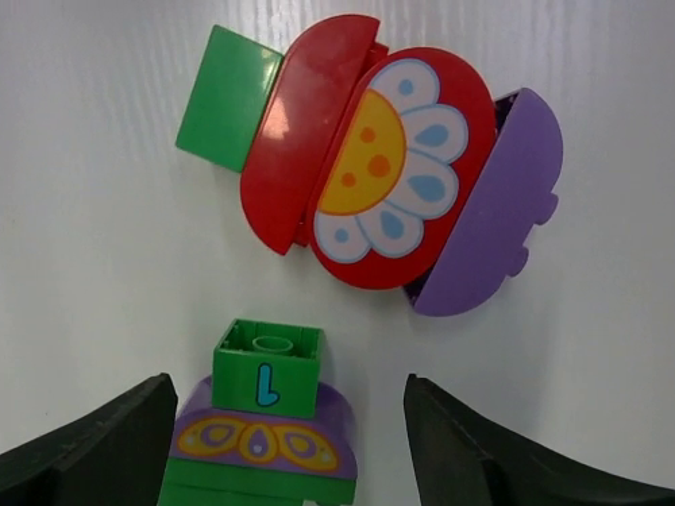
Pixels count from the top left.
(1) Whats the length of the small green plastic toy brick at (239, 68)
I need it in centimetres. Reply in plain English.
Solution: It measures roughly 3.1 cm.
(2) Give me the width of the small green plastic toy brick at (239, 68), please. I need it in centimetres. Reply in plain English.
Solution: 1.9 cm
